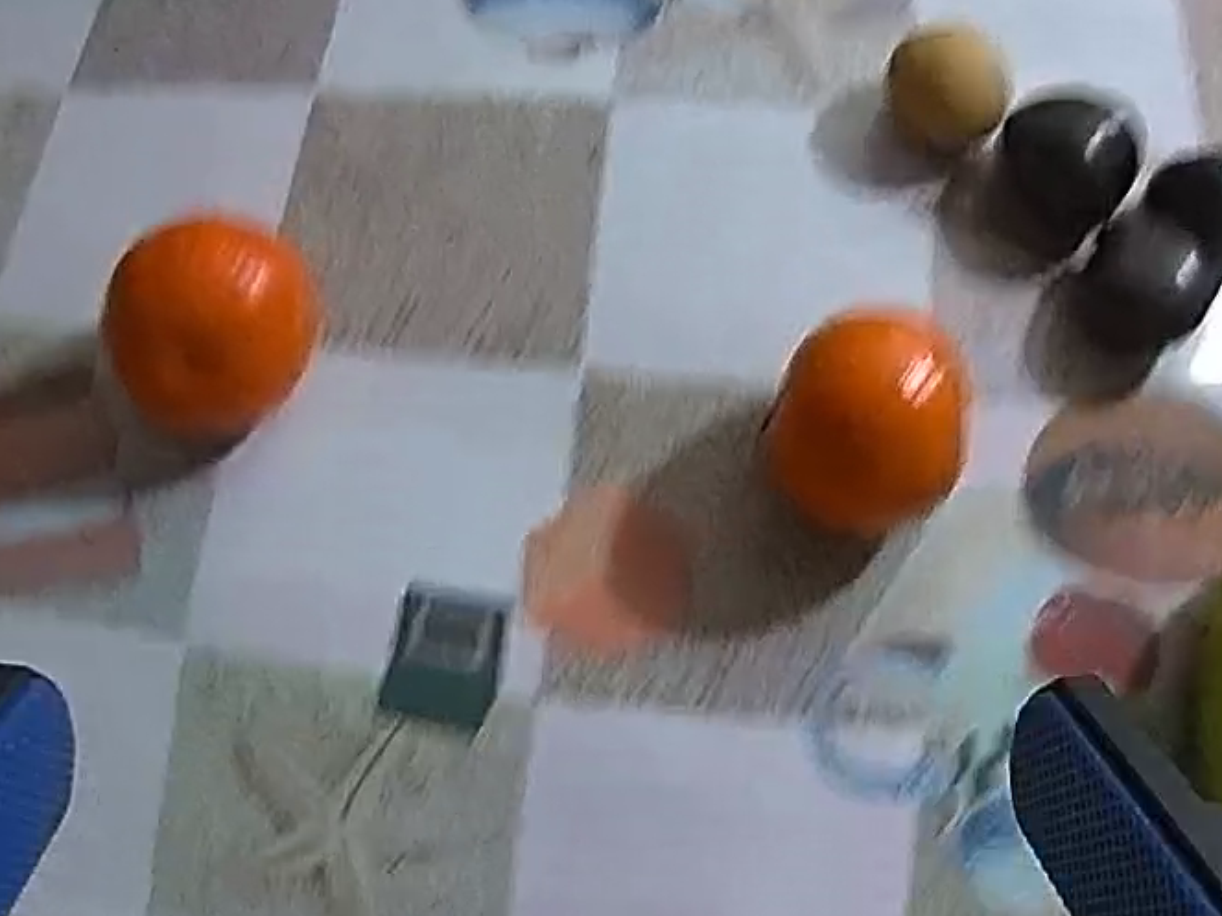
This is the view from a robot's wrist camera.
Input: Would a finger opening of 0.02 meters be too small for the small orange seen at (211, 305)? Write 1 for yes and 0 for no.
Output: 1
Input: Identify the direction, left or right, in which the small orange seen at (211, 305) must move to be horizontally centred in the picture.
Output: Right.
